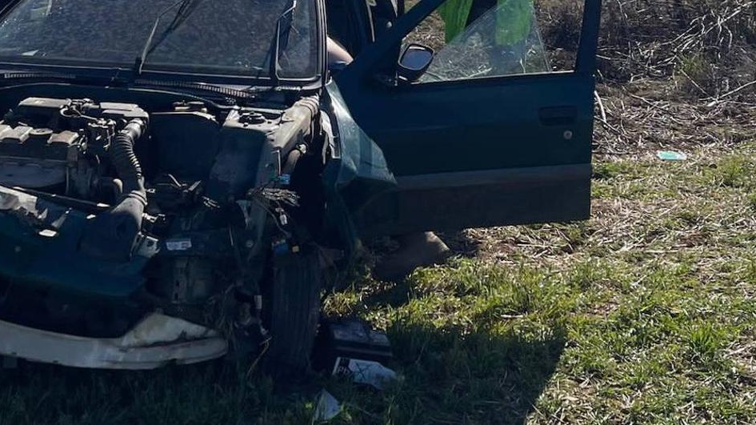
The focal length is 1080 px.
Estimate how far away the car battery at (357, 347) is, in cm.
395.1
